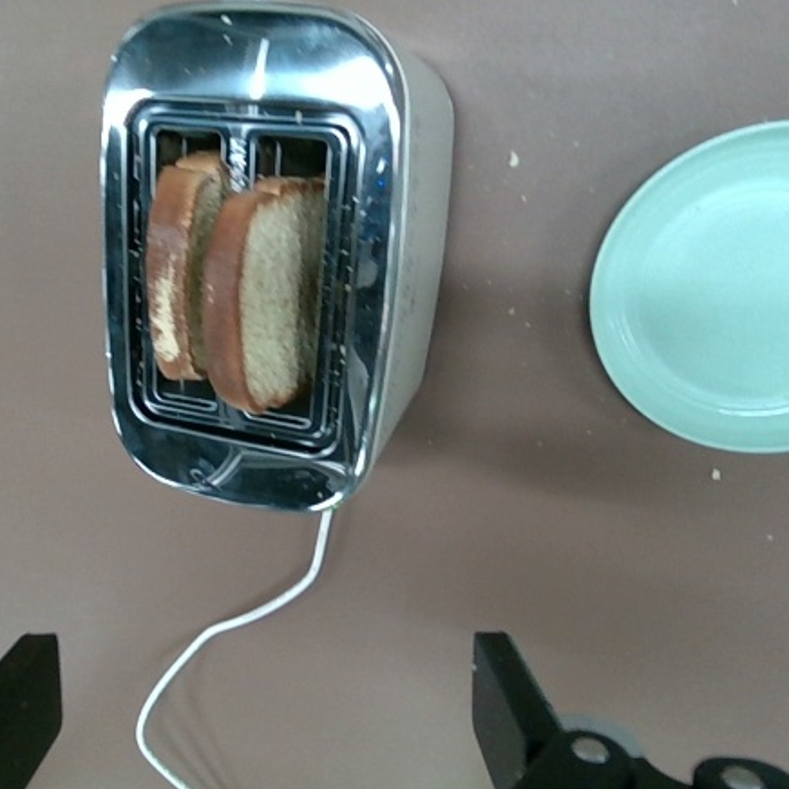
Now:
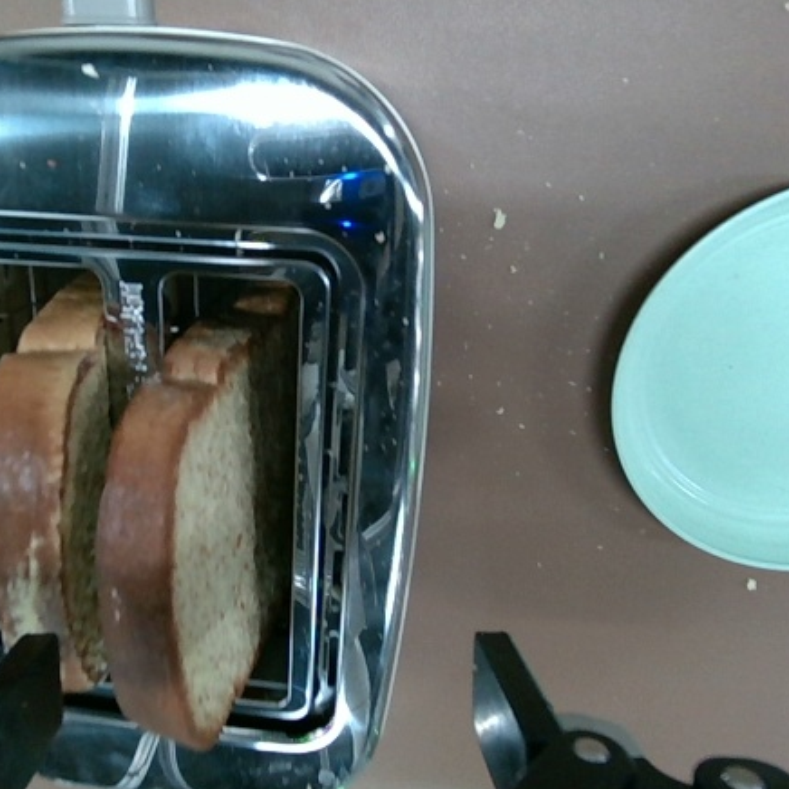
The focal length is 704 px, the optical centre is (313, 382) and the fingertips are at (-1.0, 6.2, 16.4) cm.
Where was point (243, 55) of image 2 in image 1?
[306, 12]
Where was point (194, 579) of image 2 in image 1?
[253, 295]
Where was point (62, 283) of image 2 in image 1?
[200, 148]
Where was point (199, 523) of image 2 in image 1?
[260, 266]
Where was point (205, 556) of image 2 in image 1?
[262, 288]
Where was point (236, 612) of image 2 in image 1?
[280, 347]
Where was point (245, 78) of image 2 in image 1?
[306, 24]
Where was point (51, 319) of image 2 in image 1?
[193, 158]
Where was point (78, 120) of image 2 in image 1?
[219, 47]
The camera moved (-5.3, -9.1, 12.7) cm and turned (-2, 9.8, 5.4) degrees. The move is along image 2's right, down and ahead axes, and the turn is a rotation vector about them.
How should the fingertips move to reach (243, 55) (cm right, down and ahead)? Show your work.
Match in image 1: (306, 12)
Lens distortion: small
Without the rotation = (306, 12) rotated by (2, -9.8, -5.4) degrees = (145, -20)
Disparity in x = 145 - 243 = -98 px
Pixels from centre = 145 - 313 = -168 px
Depth = (focal length * move right - pixels from centre * move ahead) / disparity = (704 * (-5.3) - (-168) * 12.7) / (-98) = (-3731.2 - (-2133.6)) / (-98) = -1597.6 / (-98) = 16.3 cm
Right of the camera = (x - centre x) * depth / focal length = (243 - 313) * 16.3 / 704 = -1.6 cm
Down from the camera = (y - centre y) * depth / focal length = (55 - 382) * 16.3 / 704 = -7.6 cm
Offset = (right, down, depth) - fingertips = (-1.6, -7.6, 16.3) - (-1.0, 6.2, 16.4) = (-0.6, -13.8, -0.1) cm
Would the fingertips close on that exact spot? no
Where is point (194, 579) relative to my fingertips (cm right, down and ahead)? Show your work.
Match in image 1: (253, 295)
Lens distortion: small
Without the rotation = (253, 295) rotated by (2, -9.8, -5.4) degrees = (119, 279)
Disparity in y = 279 - 579 = -300 px
Pixels from centre = 279 - 382 = -103 px
Depth = (focal length * move down - pixels from centre * move ahead) / disparity = (704 * (-9.1) - (-103) * 12.7) / (-300) = (-6406.4 - (-1308.1)) / (-300) = -5098.3 / (-300) = 17.0 cm
Right of the camera = (x - centre x) * depth / focal length = (194 - 313) * 17.0 / 704 = -2.9 cm
Down from the camera = (y - centre y) * depth / focal length = (579 - 382) * 17.0 / 704 = 4.8 cm
Offset = (right, down, depth) - fingertips = (-2.9, 4.8, 17.0) - (-1.0, 6.2, 16.4) = (-1.9, -1.4, 0.6) cm
Would the fingertips close on that exact spot? maybe
